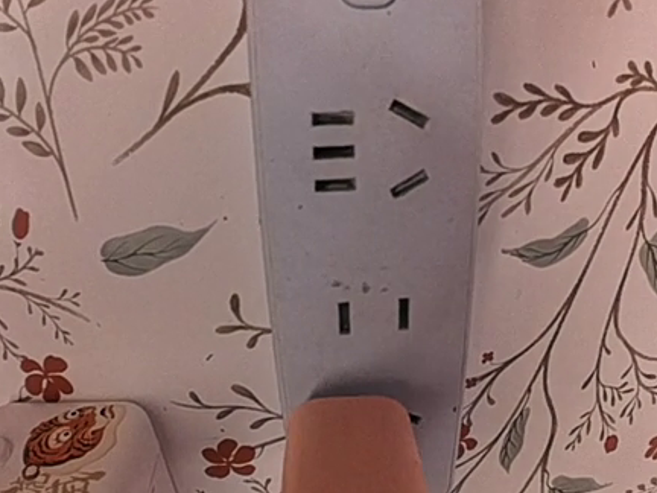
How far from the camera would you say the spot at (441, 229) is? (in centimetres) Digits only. 10.3
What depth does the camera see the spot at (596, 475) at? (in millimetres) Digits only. 172
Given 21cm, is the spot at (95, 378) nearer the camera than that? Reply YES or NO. YES
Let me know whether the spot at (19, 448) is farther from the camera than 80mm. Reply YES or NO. YES
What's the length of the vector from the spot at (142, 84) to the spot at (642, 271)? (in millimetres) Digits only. 152
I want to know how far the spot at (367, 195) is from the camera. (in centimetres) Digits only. 9.9
